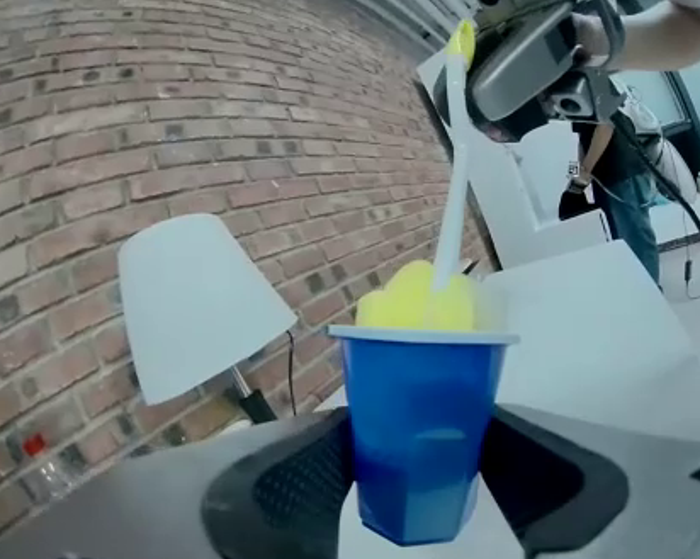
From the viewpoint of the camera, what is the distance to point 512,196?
1.122 metres

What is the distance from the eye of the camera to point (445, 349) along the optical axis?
6.5cm

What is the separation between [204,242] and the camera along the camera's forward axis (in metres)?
0.280

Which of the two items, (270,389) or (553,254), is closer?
(270,389)

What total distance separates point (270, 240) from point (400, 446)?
1.783 ft

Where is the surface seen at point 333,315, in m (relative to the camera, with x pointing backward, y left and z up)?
(-0.614, 0.039, -0.084)

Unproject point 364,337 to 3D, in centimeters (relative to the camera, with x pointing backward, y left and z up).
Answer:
(-7.3, -0.4, -1.6)

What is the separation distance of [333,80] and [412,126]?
470 mm

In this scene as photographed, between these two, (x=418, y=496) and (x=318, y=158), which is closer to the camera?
(x=418, y=496)

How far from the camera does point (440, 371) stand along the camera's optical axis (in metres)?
0.064

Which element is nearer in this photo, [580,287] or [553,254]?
[580,287]

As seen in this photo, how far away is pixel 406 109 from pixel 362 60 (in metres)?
0.322

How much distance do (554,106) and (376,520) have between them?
0.282m

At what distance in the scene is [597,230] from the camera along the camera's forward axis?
0.870 m

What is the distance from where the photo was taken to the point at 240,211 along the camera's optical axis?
1.739 feet

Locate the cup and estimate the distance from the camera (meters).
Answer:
(418, 429), 0.066 meters

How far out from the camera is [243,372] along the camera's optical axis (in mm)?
459

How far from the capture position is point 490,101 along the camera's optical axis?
0.326ft
